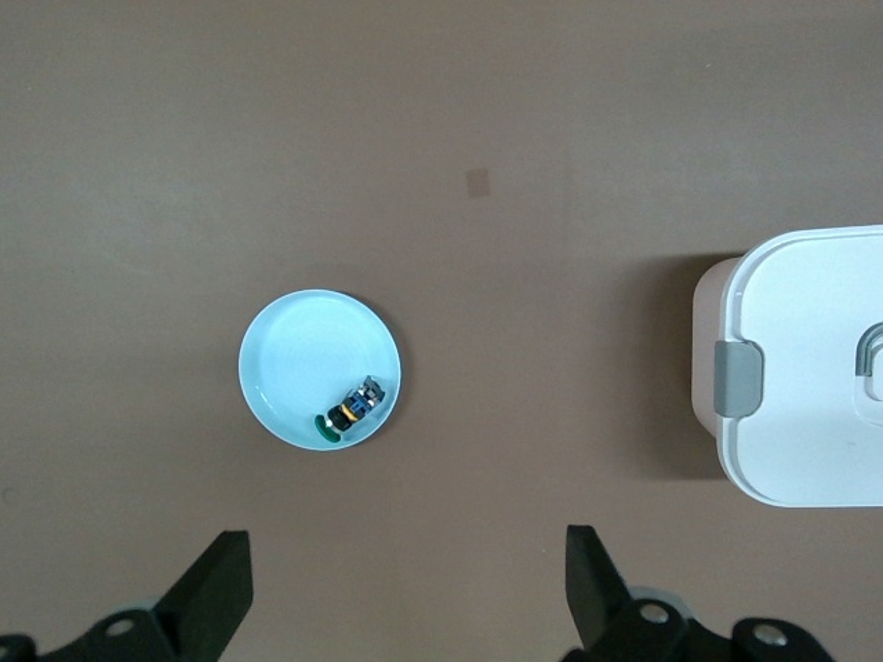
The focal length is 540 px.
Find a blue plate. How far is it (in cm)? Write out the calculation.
Location: (318, 341)
Edges: (239, 370), (400, 370)
Span in pixels = 400 - 239 = 161 px
Real span: about 18.5 cm
Distance from the camera = focal length * real span / span in pixels = 540 * 18.5 / 161 = 62.0 cm
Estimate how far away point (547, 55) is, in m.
0.555
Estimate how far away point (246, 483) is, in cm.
64.4
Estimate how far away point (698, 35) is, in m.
0.544
